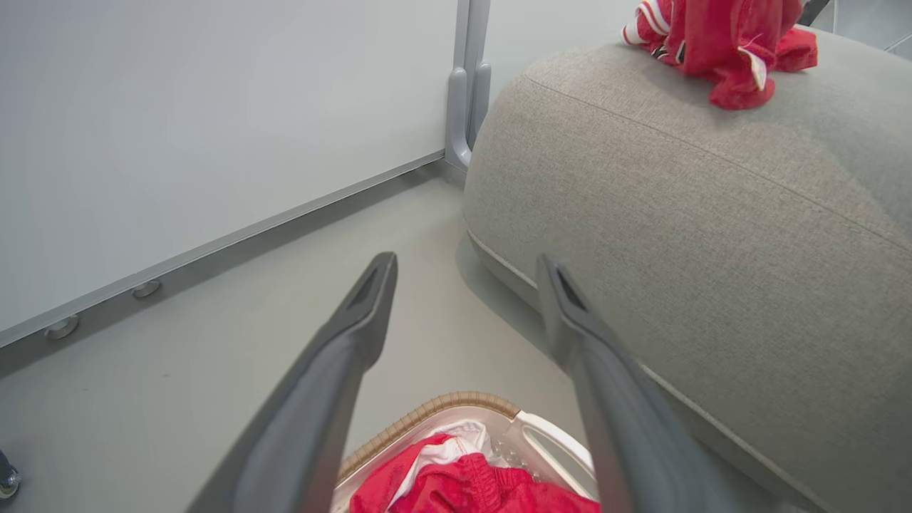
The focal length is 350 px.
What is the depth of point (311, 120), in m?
0.485
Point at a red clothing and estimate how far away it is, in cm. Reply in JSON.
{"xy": [727, 40], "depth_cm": 25.6}
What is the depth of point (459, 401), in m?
0.280
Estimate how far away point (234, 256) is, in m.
0.552
